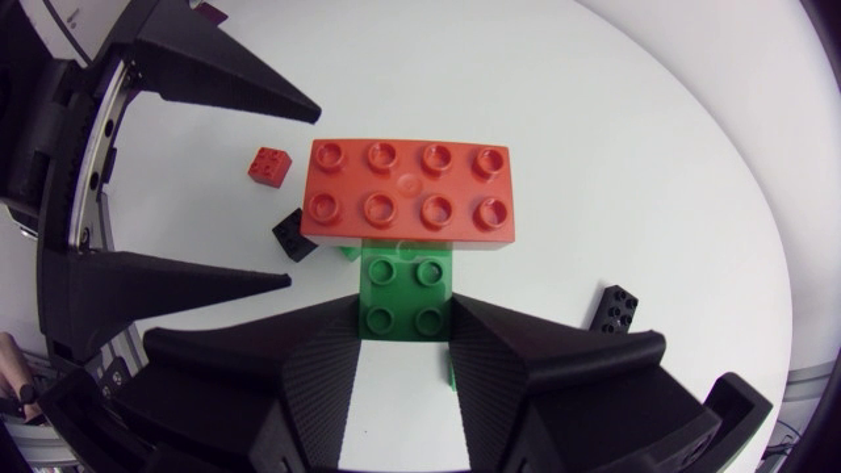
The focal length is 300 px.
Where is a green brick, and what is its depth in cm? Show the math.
Position in the image: (408, 267)
Edge pixels: (360, 290), (450, 292)
Span in the image = √((450 − 360)² + (292 − 290)²) = 90 px
Physical span ≈ 3.0 cm
Depth = focal length × physical span ÷ span in the image = 300 × 3.0 ÷ 90 = 10.0 cm
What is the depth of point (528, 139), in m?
0.28
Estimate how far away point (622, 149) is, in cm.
27.7
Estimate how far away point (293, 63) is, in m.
0.33
